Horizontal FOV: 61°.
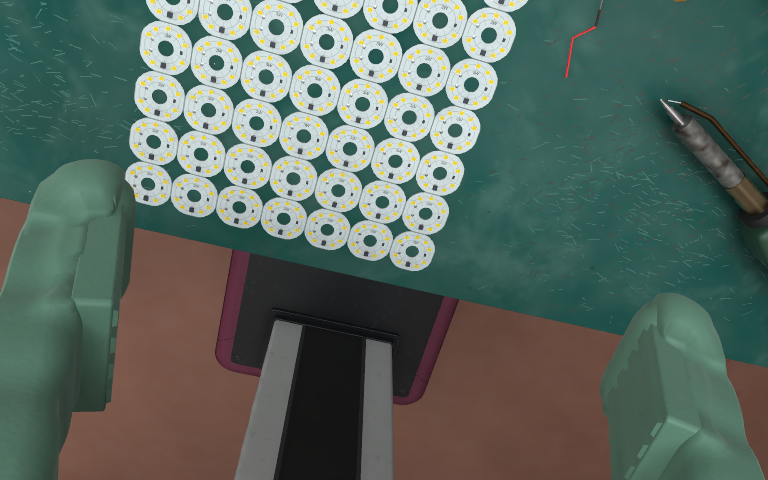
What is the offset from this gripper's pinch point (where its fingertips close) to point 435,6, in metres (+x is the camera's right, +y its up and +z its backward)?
(0.030, 0.148, -0.249)

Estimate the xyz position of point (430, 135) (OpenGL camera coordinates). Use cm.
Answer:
(3.0, 6.8, -42.2)

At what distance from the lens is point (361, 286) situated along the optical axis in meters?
1.07

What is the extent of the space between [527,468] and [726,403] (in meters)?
1.62

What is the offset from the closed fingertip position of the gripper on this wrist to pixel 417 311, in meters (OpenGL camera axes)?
(0.056, -0.111, -0.963)

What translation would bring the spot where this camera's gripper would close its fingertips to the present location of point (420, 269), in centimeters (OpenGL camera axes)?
(2.6, -1.1, -33.4)

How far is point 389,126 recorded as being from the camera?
16.49 inches

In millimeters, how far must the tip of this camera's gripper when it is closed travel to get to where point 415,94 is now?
293

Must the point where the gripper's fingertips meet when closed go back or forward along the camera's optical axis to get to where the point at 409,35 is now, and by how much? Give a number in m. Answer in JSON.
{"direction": "forward", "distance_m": 0.258}

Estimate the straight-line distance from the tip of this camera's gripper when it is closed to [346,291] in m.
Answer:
0.95

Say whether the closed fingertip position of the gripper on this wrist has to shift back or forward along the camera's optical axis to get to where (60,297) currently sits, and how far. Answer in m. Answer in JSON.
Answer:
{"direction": "back", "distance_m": 0.045}

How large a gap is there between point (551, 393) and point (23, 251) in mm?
1505

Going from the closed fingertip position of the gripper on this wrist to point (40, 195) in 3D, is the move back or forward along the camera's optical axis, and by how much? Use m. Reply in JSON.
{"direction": "back", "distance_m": 0.025}

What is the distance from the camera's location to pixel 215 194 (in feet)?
1.45

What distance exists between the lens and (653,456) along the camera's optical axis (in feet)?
0.35

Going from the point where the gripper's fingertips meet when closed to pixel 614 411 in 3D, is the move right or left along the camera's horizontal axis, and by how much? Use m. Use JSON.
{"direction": "right", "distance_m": 0.045}

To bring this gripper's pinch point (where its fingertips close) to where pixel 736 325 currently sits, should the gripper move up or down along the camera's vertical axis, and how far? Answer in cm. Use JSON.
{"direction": "down", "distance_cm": 5.5}

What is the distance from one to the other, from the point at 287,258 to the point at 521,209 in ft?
0.55

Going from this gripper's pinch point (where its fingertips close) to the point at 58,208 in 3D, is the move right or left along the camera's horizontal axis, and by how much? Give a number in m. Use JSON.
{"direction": "left", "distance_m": 0.055}

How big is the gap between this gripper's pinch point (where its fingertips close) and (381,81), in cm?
29.1
